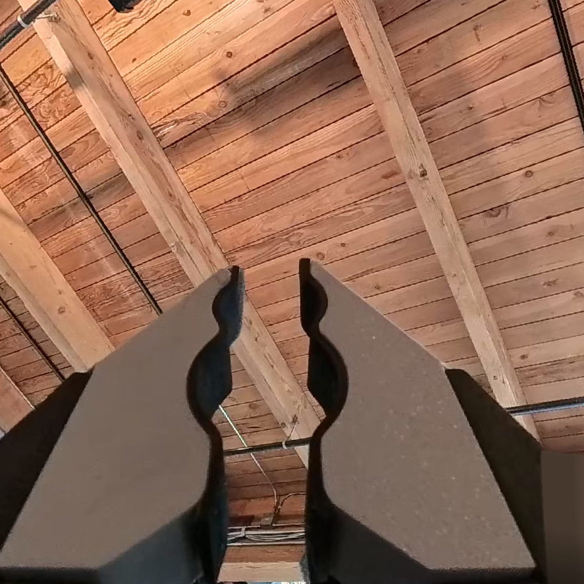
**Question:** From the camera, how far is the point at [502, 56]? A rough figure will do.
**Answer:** About 2.2 metres

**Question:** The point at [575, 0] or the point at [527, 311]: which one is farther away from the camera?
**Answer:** The point at [527, 311]

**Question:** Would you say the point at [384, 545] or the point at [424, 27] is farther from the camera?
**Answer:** The point at [424, 27]

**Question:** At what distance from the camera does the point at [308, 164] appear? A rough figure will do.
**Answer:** About 2.6 metres

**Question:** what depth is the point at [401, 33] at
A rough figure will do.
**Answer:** About 2.2 metres

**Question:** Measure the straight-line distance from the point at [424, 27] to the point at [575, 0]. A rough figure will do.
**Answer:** About 0.5 metres

